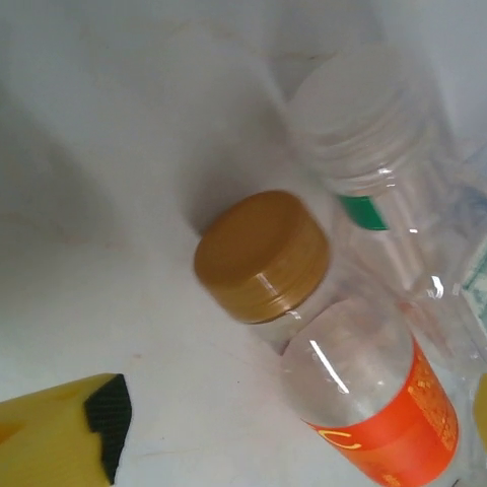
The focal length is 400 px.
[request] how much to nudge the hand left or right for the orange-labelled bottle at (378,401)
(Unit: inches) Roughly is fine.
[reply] 1 in right
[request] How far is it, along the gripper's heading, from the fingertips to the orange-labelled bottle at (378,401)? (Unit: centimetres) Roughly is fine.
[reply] approx. 3 cm
